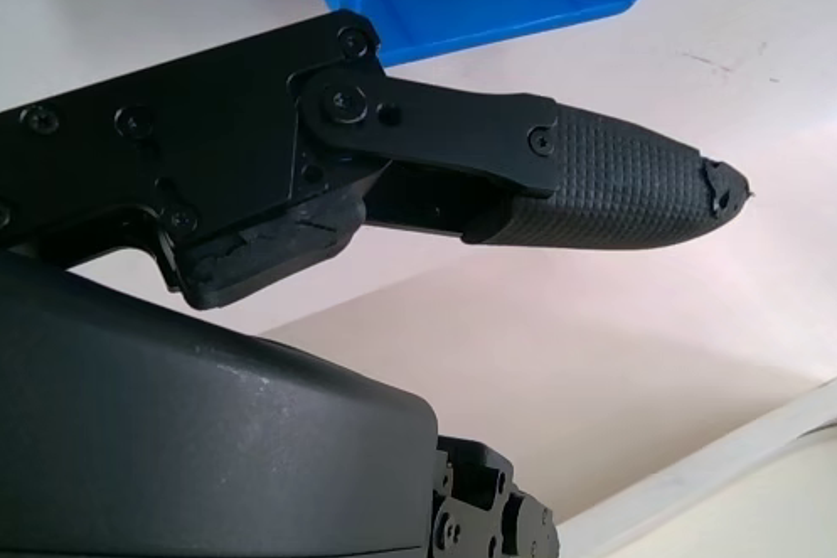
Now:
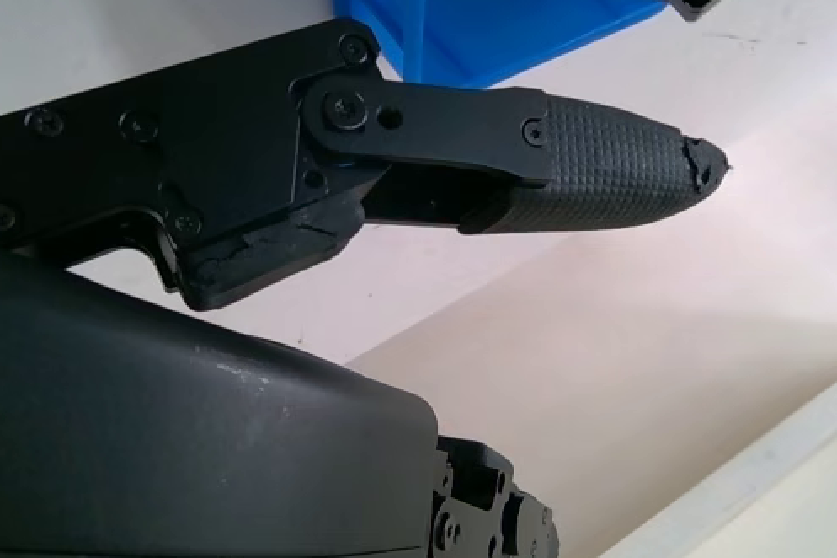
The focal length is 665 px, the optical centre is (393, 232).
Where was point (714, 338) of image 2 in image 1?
[649, 361]
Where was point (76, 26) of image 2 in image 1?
out of view
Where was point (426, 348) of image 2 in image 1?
[363, 329]
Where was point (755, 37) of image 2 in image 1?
[728, 66]
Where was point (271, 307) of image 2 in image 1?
hidden
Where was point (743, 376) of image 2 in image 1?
[670, 403]
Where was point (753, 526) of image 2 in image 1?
[653, 549]
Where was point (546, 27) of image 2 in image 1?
[501, 6]
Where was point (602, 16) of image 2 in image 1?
[561, 4]
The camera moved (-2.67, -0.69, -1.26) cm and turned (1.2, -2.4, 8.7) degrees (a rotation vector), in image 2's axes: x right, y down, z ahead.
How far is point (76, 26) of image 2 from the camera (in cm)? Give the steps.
Same point in image 1: out of view, so can't triangulate
Estimated depth: about 26.8 cm
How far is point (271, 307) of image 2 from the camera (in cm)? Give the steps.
Same point in image 1: hidden, so can't triangulate
Estimated depth: about 54.0 cm
